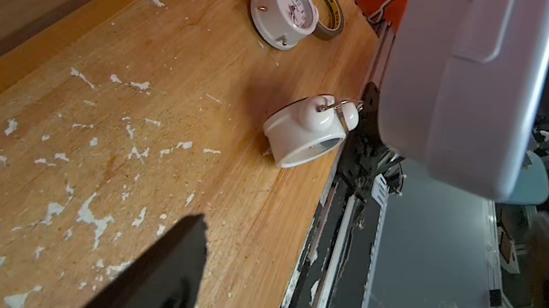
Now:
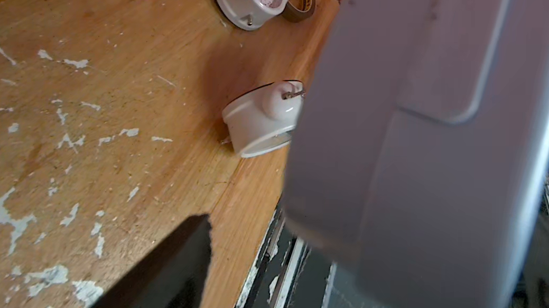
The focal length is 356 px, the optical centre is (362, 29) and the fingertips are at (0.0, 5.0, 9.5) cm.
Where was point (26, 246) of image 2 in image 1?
[107, 242]
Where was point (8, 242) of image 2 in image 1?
[93, 238]
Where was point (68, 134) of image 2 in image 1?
[136, 147]
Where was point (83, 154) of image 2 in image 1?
[148, 164]
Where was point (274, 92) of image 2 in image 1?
[309, 106]
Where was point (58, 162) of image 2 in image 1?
[129, 171]
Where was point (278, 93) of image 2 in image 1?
[313, 106]
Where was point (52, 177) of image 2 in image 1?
[124, 184]
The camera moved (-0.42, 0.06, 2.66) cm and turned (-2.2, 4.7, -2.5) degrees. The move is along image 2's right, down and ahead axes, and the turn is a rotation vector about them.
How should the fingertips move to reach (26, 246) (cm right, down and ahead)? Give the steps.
Same point in image 1: (107, 242)
Lens distortion: small
Corrected for the turn = (107, 242) rotated by (2.2, -4.7, 2.5) degrees = (57, 225)
Disparity in x = 57 - 26 = 31 px
Pixels from centre = 57 - 362 = -305 px
Depth = (focal length × move right - pixels from centre × move ahead) / disparity = (356 × (-0.42) - (-305) × 2.66) / 31 = (-149.52 - (-811.3)) / 31 = 661.78 / 31 = 21.3 cm
Right of the camera ≈ -20.1 cm
Down from the camera ≈ 12.2 cm
Offset = (right, down, depth) - fingertips = (-20.1, 12.2, 21.3) - (0.0, 5.0, 9.5) = (-20.1, 7.2, 11.8) cm
Between the fingers? no
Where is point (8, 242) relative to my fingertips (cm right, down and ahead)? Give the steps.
Same point in image 1: (93, 238)
Lens distortion: small
Corrected for the turn = (93, 238) rotated by (2.2, -4.7, 2.5) degrees = (41, 221)
Disparity in x = 41 - 8 = 33 px
Pixels from centre = 41 - 362 = -321 px
Depth = (focal length × move right - pixels from centre × move ahead) / disparity = (356 × (-0.42) - (-321) × 2.66) / 33 = (-149.52 - (-853.86)) / 33 = 704.34 / 33 = 21.3 cm
Right of the camera ≈ -21.2 cm
Down from the camera ≈ 12.0 cm
Offset = (right, down, depth) - fingertips = (-21.2, 12.0, 21.3) - (0.0, 5.0, 9.5) = (-21.2, 7.0, 11.8) cm
Between the fingers? no
